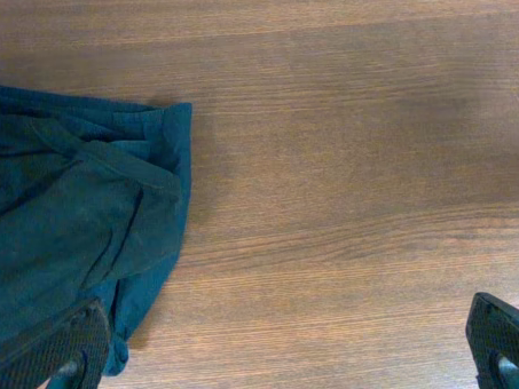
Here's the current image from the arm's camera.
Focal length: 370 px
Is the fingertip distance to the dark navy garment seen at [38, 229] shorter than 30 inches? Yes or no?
yes
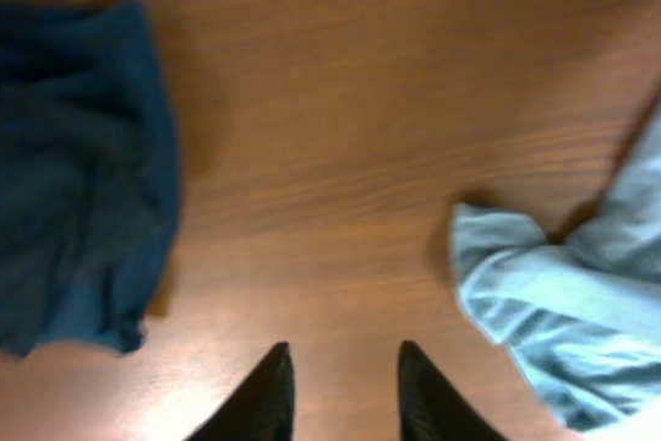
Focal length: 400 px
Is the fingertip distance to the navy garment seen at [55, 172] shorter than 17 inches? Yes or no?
yes
